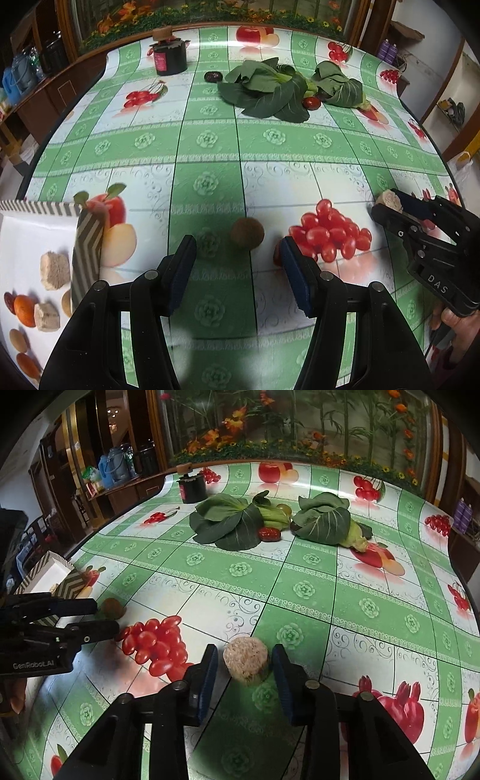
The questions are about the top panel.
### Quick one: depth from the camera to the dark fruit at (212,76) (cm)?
22.4 cm, roughly.

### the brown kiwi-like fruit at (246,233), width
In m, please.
0.022 m

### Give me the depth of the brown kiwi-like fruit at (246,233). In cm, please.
Approximately 11.4 cm.

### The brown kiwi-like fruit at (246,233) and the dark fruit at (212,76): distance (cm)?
They're about 22.7 cm apart.

